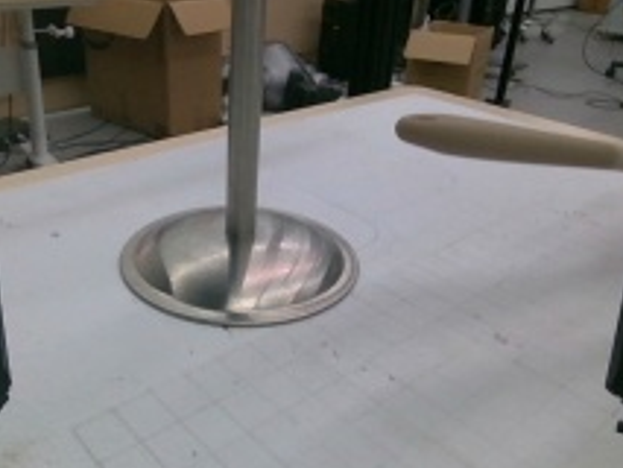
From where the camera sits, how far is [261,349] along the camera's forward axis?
0.329 meters

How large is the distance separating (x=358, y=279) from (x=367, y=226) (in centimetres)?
7.6

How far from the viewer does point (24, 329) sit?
32.5 cm

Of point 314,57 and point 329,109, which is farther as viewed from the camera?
point 314,57

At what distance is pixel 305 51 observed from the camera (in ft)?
11.466

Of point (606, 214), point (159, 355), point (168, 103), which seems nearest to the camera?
point (159, 355)

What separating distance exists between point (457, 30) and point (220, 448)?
298.4 centimetres

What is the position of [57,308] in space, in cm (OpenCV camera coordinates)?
(-14.3, 4.2, 34.3)

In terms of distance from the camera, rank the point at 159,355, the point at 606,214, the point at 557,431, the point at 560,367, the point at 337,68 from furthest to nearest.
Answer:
the point at 337,68
the point at 606,214
the point at 560,367
the point at 159,355
the point at 557,431

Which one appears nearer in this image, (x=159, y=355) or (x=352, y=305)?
(x=159, y=355)

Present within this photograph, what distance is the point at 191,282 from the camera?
0.371 metres

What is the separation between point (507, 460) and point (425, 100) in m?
0.573

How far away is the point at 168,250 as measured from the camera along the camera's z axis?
1.311 feet

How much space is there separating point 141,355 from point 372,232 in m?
0.202

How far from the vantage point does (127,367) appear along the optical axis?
306mm

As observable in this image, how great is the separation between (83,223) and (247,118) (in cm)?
15.7

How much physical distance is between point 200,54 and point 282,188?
6.477 ft

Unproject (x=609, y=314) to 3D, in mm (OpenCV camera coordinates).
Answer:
(171, 47, 388)

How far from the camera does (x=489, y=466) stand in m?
0.274

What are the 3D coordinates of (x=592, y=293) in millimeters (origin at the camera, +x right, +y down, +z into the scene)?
(169, 37, 406)

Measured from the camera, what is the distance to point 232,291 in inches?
14.42

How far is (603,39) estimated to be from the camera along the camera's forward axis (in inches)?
174.76
